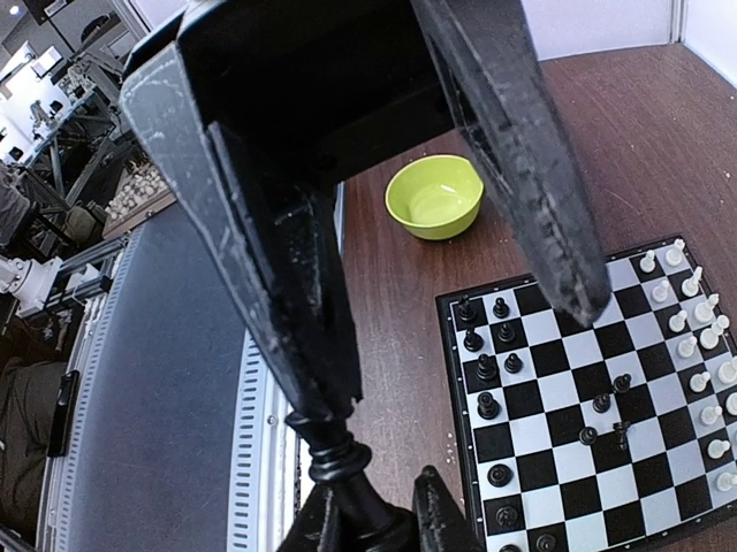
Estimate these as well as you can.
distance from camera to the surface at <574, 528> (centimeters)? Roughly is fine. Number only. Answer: 23
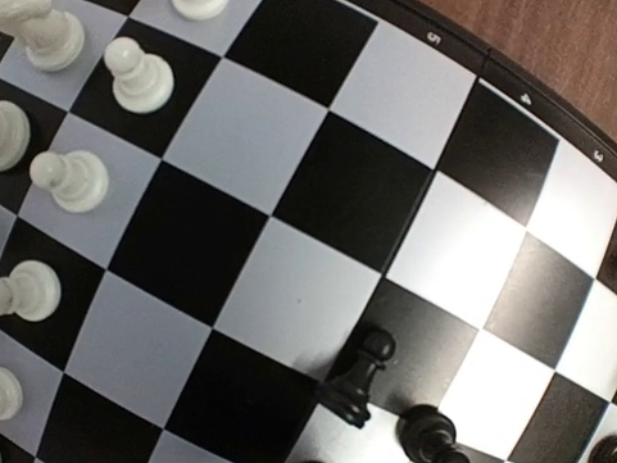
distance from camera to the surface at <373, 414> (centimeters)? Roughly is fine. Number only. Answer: 11
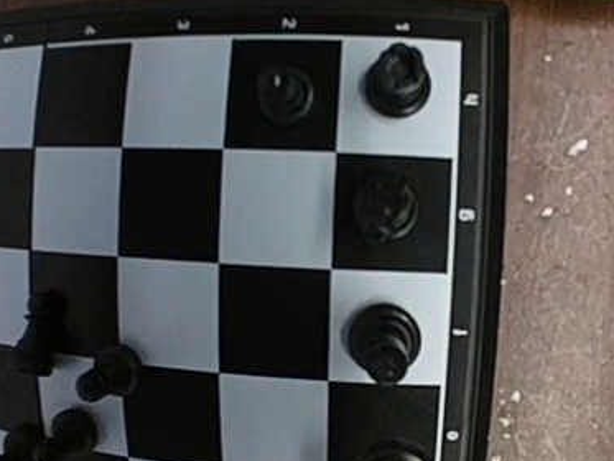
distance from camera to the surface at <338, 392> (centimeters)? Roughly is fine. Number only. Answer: 15
